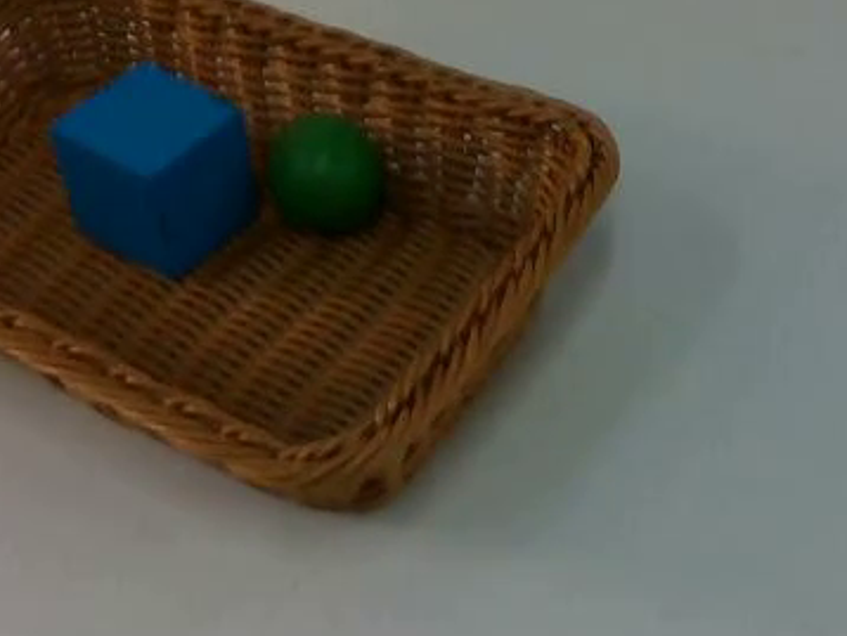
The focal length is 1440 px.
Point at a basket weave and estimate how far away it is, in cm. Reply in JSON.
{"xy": [308, 362], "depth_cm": 52.7}
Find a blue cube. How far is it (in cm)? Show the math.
Position in the image: (152, 154)
Edge pixels: (79, 224), (241, 116)
Size in pixels = sqrt((241 - 79)^2 + (224 - 116)^2) = 195 px
Actual size ≈ 7.7 cm
Distance from the camera = focal length * actual size / size in pixels = 1440 * 7.7 / 195 = 56.9 cm
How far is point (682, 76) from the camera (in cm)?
65.6
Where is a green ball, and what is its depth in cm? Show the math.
Position in the image: (325, 173)
Edge pixels: (268, 174), (384, 174)
Size in pixels = 384 - 268 = 116 px
Actual size ≈ 4.4 cm
Distance from the camera = focal length * actual size / size in pixels = 1440 * 4.4 / 116 = 54.6 cm
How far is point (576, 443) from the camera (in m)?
0.515
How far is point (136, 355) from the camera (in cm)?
53.0
